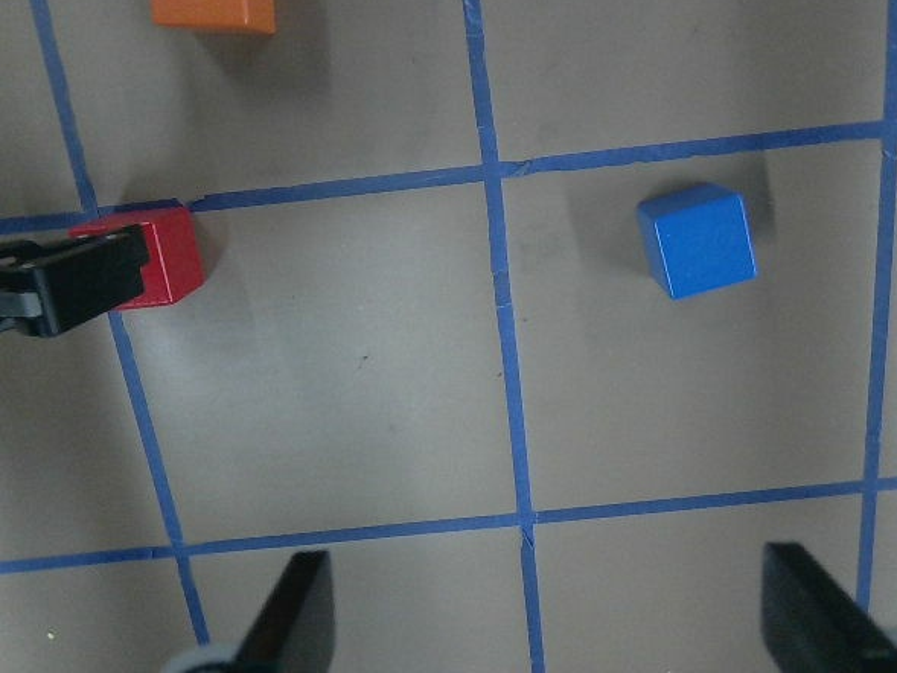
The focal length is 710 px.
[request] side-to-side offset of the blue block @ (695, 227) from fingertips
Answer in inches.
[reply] 3.8 inches right
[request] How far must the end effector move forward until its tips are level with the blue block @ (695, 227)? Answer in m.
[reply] 0.232 meters
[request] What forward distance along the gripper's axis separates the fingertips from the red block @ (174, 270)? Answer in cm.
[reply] 24.8 centimeters
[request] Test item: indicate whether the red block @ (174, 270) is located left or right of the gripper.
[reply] Left
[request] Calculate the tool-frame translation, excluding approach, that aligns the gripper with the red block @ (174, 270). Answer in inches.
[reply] 7.6 inches left; 2.0 inches up
